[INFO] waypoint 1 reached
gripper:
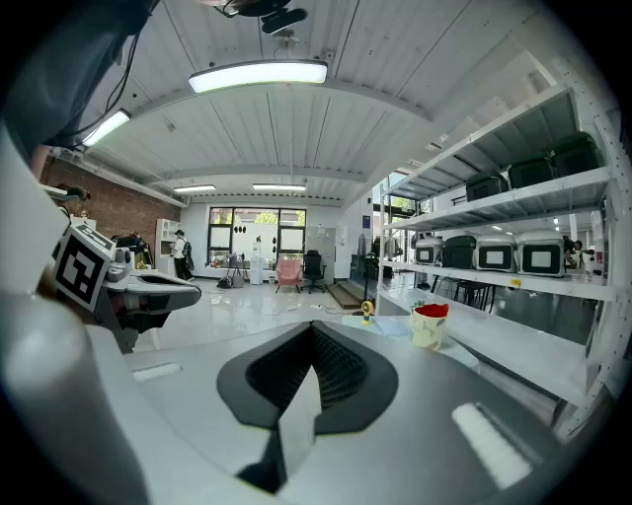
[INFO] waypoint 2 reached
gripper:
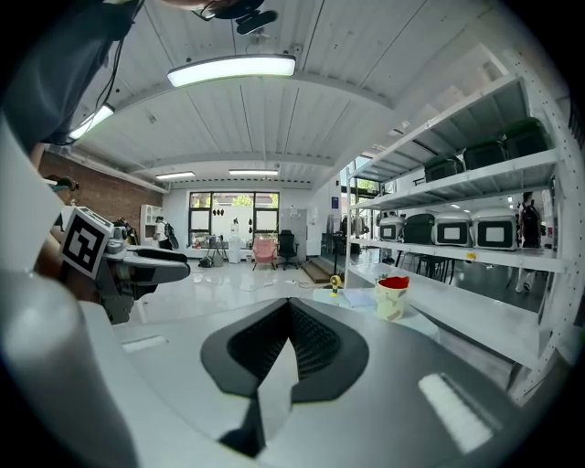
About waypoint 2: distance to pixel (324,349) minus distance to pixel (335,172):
-3.24 m
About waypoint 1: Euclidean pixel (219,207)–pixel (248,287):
3.10 m
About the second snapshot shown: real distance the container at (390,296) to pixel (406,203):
1.23 m
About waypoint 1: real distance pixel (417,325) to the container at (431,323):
0.07 m
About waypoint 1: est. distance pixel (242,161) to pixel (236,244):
2.91 m
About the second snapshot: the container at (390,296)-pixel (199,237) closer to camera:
the container at (390,296)
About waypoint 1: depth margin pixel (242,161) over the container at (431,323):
2.07 m
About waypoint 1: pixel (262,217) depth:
4.86 m
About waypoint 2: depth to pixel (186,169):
3.36 m
